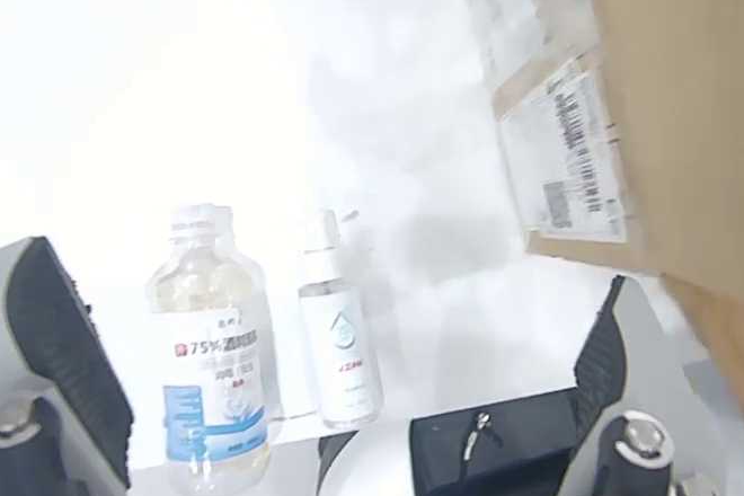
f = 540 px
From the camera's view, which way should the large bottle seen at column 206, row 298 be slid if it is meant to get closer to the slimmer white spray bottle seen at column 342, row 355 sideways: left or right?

Right

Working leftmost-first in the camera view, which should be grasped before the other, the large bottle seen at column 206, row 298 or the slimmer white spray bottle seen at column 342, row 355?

The large bottle

